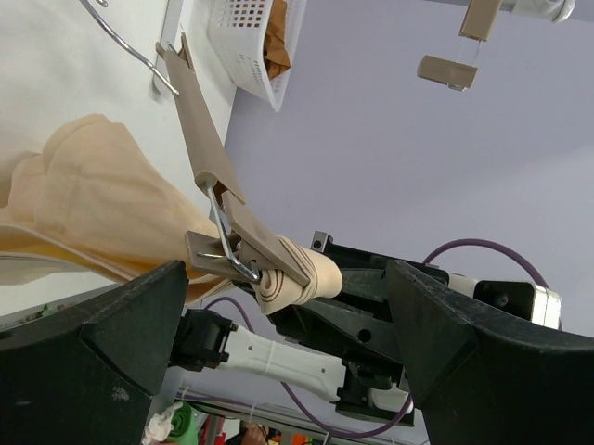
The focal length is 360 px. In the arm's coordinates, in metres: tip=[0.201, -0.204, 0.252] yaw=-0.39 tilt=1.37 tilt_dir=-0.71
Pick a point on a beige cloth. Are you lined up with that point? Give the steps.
Beige cloth: pixel (91, 208)
Spot straight below the gripper: (249, 259)
Offset right in the image ≈ 0.013 m (measured in the arm's xy plane; from this camera angle, the point appears left of the landing spot)
Offset up in the image ≈ -0.016 m (measured in the arm's xy plane; from this camera angle, the point appears above the landing spot)
Image right, in the arm's axes = (cos(yaw), sin(yaw)) = (cos(-0.39), sin(-0.39)) = (0.925, -0.380)
Image up, in the arm's axes = (-sin(yaw), cos(yaw)) = (0.380, 0.925)
Move = offset right × image right + offset up × image up = 0.013 × (0.925, -0.380) + (-0.016) × (0.380, 0.925) = (0.006, -0.020) m
Target = tip + move = (0.201, -0.204) + (0.006, -0.020) = (0.207, -0.224) m
Distance to move = √(0.006² + (-0.020)²) = 0.021 m
Lined up (within 0.02 m)? 0.021 ≥ 0.02, so no
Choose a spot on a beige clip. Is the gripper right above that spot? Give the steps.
Beige clip: pixel (455, 74)
Spot straight below the gripper: (249, 259)
Offset right in the image ≈ 0.264 m
Offset up in the image ≈ -0.138 m (measured in the arm's xy plane; from this camera angle, the point appears above the landing spot)
Image right, in the arm's axes = (cos(yaw), sin(yaw)) = (cos(-0.39), sin(-0.39)) = (0.925, -0.380)
Image up, in the arm's axes = (-sin(yaw), cos(yaw)) = (0.380, 0.925)
Move = offset right × image right + offset up × image up = 0.264 × (0.925, -0.380) + (-0.138) × (0.380, 0.925) = (0.192, -0.228) m
Target = tip + move = (0.201, -0.204) + (0.192, -0.228) = (0.393, -0.432) m
Distance to move = √(0.192² + (-0.228)²) = 0.298 m
Lined up (within 0.02 m)? 0.298 ≥ 0.02, so no
